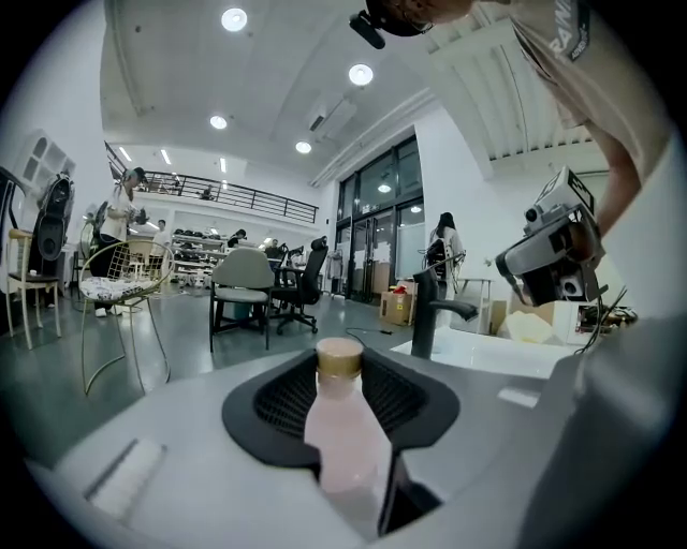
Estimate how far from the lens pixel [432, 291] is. About 27 centimeters.
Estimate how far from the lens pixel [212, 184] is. About 419 centimeters.
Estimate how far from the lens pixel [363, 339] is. About 173 centimeters.
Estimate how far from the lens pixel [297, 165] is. About 556 centimeters.
